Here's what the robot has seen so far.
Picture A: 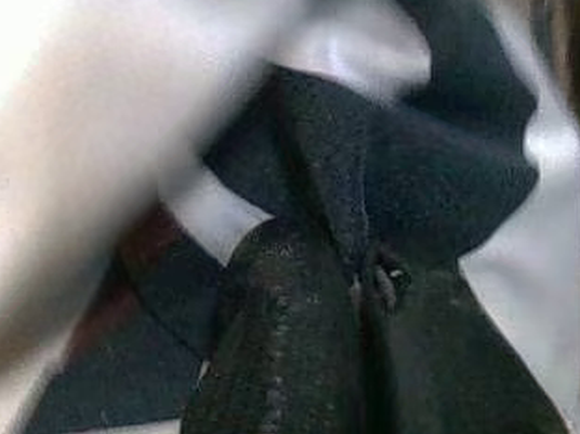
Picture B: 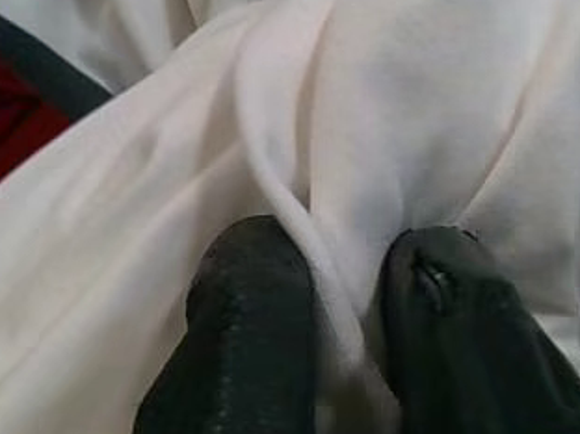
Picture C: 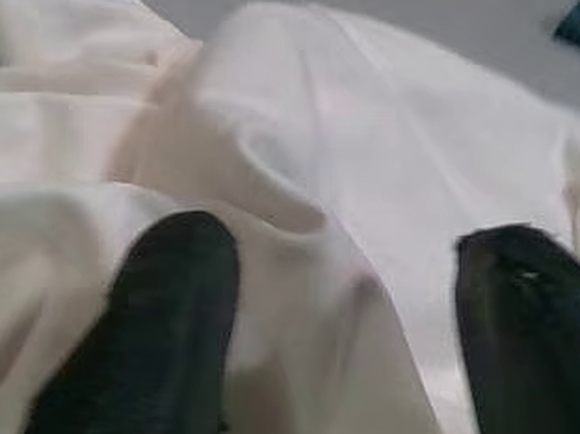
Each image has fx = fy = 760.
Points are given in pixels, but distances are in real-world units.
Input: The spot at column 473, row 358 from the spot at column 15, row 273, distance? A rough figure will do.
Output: 74 mm
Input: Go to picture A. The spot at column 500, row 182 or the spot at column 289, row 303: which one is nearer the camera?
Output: the spot at column 289, row 303
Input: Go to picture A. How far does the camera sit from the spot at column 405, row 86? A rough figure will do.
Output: 111 mm
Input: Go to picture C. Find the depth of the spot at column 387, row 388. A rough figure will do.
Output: 102 mm
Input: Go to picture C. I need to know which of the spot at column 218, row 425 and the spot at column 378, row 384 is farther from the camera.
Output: the spot at column 378, row 384
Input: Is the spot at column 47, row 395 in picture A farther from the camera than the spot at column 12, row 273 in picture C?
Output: no
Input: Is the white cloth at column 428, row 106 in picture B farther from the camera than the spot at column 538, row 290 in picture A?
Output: no
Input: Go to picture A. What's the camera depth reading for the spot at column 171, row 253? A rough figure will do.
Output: 95 mm
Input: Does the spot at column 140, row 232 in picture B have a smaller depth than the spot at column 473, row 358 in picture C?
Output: no
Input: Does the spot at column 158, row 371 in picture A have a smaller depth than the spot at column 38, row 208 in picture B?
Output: yes
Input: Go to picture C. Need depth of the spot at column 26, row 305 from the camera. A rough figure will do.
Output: 118 mm
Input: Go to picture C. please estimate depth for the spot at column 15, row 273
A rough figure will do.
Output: 122 mm
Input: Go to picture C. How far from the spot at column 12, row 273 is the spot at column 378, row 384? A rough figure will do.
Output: 62 mm
